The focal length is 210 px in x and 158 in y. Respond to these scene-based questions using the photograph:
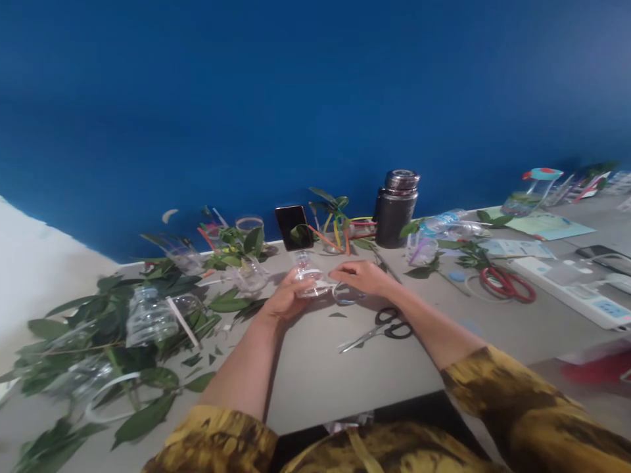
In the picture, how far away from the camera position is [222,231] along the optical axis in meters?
0.46

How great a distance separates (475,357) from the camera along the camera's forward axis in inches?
10.54

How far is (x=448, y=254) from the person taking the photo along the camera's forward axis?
0.53 meters

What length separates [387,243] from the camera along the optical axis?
0.57 meters

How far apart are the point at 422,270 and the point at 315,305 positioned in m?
0.27

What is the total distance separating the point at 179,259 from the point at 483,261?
78.2 centimetres

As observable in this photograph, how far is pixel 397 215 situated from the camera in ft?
1.59

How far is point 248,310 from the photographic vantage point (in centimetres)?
44.5

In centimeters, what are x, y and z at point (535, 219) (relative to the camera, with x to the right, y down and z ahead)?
(70.9, -7.3, 62.1)

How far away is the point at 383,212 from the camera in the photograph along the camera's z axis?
508mm

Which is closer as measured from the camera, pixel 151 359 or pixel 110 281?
pixel 151 359

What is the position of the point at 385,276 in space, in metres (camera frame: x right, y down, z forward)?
(0.128, 0.097, 0.368)

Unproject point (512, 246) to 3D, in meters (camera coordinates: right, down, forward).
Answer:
(0.540, 0.036, 0.535)

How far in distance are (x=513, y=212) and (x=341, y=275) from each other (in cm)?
69.3

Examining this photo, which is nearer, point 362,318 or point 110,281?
point 362,318

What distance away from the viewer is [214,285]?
1.716 ft

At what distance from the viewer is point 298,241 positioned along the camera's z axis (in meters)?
0.56

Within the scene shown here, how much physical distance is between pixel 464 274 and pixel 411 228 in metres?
0.19

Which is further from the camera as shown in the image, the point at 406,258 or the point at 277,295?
the point at 406,258

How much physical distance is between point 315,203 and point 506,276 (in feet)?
1.60

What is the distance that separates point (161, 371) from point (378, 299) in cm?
40.9
